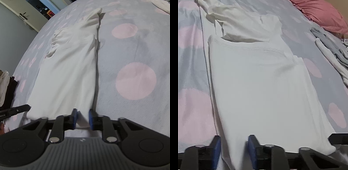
Measured from the camera, the white shirt at x=263, y=85 is 0.25 meters away.
The range from the camera to the spot at pixel x=213, y=65 is 0.23 meters.
The distance of the spot at pixel x=284, y=46 from the white shirt at x=263, y=85 is about 0.15 meters.
Between the spot at pixel x=299, y=138 and the spot at pixel x=284, y=46, the greater distance from the camera belongs to the spot at pixel x=284, y=46.
Given the spot at pixel x=230, y=58 and the spot at pixel x=261, y=111, the farther one from the lens is the spot at pixel x=230, y=58.
The depth at the spot at pixel x=242, y=83 is 0.23 meters.
The depth at the spot at pixel x=285, y=26 is 0.59 meters.
